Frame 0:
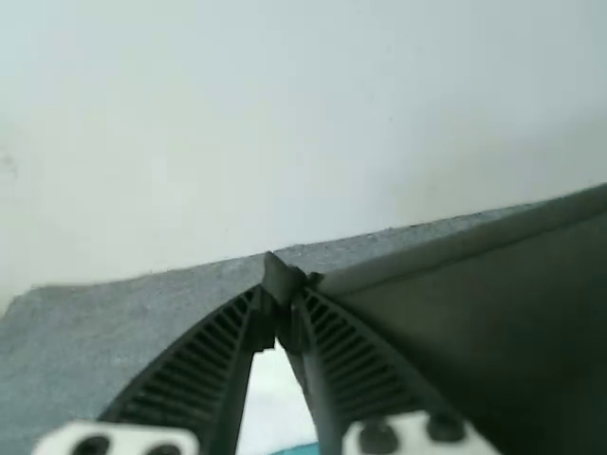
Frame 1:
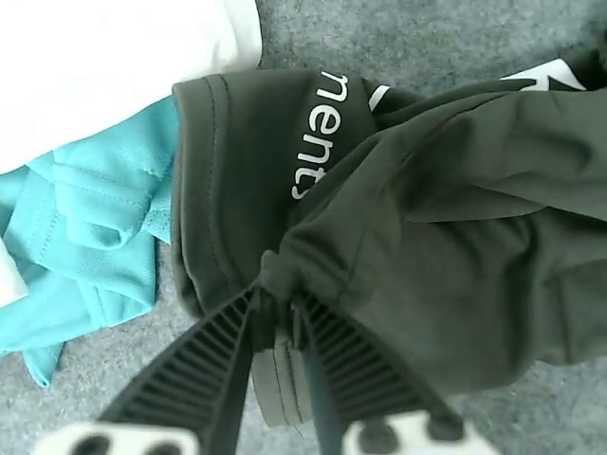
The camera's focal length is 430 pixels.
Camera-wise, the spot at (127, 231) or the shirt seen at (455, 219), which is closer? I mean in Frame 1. The spot at (127, 231), by the look of it.
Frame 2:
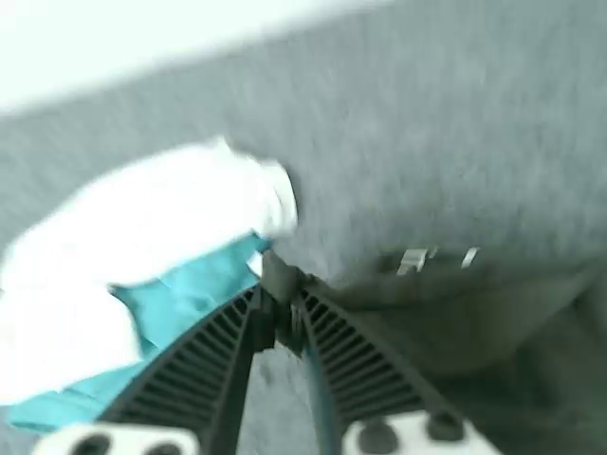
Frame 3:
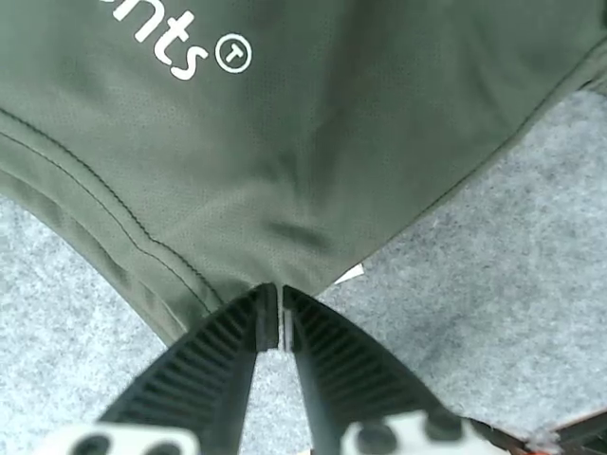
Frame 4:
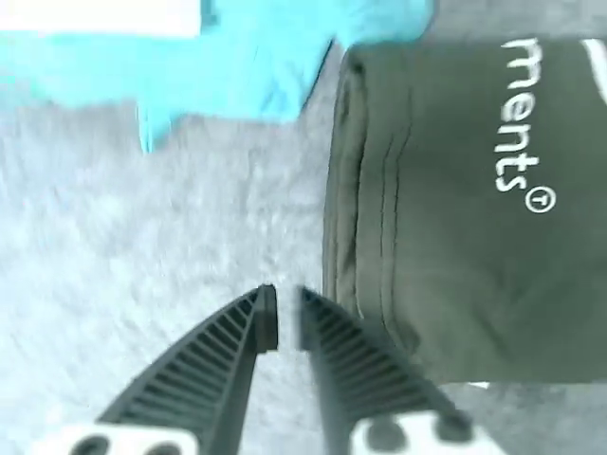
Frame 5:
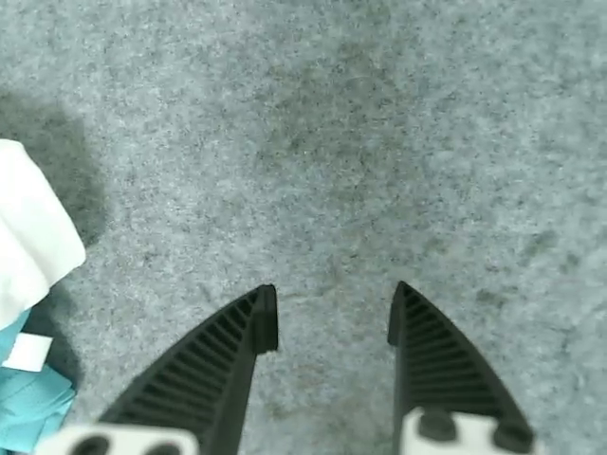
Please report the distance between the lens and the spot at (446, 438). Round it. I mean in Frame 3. Roughly 0.07 m from the viewpoint.
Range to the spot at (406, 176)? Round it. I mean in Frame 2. It's about 0.35 m away.
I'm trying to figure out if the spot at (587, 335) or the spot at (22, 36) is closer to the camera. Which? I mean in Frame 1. the spot at (22, 36)
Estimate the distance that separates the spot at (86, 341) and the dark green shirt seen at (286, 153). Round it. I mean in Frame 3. Approximately 0.12 m.
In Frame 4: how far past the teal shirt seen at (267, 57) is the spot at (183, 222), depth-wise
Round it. By about 0.03 m.
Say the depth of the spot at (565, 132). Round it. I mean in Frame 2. 0.34 m from the camera.
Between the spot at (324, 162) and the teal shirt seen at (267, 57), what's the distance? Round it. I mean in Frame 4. My estimate is 0.05 m.
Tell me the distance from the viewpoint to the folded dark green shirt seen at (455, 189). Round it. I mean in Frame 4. Maybe 0.20 m.
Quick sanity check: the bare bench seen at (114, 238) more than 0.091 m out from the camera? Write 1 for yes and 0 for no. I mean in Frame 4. 1
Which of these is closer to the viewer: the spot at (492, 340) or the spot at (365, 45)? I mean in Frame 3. Looks like the spot at (365, 45).
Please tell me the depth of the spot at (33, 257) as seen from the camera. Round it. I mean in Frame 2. About 0.32 m.
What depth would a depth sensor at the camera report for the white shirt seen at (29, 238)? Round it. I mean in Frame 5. About 0.15 m.
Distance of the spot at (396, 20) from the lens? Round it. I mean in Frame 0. Roughly 0.35 m from the viewpoint.
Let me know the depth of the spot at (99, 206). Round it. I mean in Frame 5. 0.18 m.
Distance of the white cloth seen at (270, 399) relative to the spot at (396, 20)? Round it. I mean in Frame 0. It comes to 0.31 m.
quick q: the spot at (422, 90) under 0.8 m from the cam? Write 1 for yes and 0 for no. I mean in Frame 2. 1
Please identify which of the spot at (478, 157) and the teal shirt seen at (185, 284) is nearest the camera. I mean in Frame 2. It looks like the teal shirt seen at (185, 284) is nearer.
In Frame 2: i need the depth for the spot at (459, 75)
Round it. I'd estimate 0.38 m.
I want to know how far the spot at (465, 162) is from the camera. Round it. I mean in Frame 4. Approximately 0.20 m.
